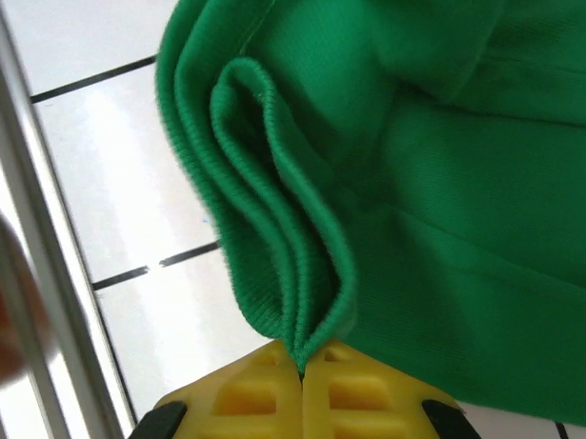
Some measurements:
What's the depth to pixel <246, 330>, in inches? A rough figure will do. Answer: About 7 in
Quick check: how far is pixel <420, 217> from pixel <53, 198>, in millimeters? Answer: About 180 mm
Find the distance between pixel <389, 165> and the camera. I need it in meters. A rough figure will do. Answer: About 0.18 m
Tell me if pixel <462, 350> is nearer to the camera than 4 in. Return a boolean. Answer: False
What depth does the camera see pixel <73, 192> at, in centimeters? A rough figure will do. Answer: About 19 cm
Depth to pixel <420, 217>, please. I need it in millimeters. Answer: About 180 mm
